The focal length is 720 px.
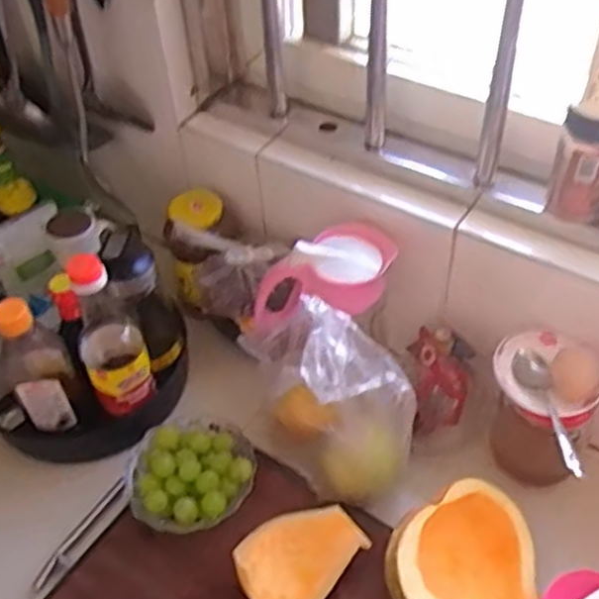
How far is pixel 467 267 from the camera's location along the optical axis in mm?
798

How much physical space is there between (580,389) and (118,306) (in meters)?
0.483

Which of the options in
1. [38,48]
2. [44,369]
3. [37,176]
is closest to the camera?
[44,369]

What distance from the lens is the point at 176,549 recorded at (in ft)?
2.391

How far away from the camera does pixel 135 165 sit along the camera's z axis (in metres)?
0.954

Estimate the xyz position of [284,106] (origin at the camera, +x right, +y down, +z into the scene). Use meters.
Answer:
(-0.018, -0.229, 0.850)

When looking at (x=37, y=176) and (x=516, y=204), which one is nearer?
(x=516, y=204)

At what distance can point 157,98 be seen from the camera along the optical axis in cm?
88.1

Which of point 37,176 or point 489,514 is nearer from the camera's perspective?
point 489,514

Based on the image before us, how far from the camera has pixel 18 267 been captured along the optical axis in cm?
89.5

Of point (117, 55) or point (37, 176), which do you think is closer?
point (117, 55)

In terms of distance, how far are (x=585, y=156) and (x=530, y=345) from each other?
0.201 meters

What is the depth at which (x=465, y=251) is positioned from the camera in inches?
31.24

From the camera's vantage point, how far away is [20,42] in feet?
2.871

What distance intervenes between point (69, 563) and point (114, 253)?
12.75 inches

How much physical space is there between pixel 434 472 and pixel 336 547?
0.178 meters

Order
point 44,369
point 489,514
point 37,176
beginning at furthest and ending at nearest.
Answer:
point 37,176, point 44,369, point 489,514

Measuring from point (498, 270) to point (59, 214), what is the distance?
510 mm

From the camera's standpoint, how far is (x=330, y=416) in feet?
2.507

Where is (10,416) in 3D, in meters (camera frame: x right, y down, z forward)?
(-0.340, 0.137, 0.849)

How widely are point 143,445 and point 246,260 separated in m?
0.237

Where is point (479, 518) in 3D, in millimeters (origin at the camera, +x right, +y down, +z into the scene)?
(175, 213, 705)

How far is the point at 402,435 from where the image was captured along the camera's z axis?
707 mm
